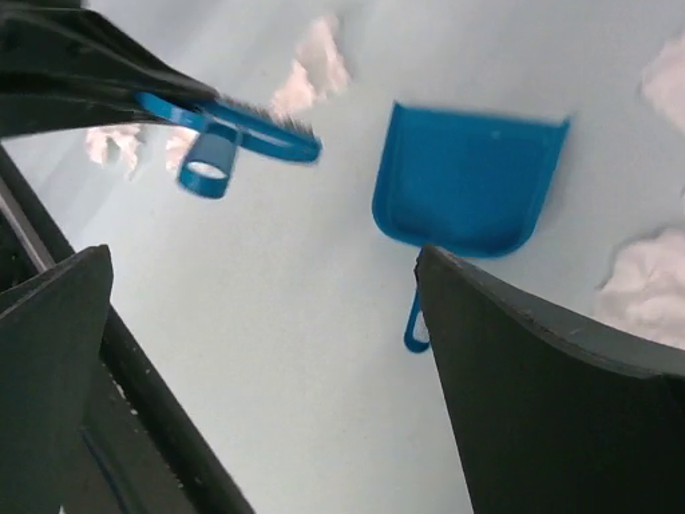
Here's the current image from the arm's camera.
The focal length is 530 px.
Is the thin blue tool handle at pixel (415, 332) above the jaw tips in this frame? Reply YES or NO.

NO.

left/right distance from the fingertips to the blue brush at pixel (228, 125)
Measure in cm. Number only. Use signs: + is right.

-1.8

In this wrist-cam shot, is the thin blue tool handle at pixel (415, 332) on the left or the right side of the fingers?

right

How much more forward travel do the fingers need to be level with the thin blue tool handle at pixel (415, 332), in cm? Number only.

8.4

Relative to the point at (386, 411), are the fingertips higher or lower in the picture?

Higher.

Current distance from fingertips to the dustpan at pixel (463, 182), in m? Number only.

0.289

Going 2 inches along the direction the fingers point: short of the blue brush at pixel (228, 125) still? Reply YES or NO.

YES.

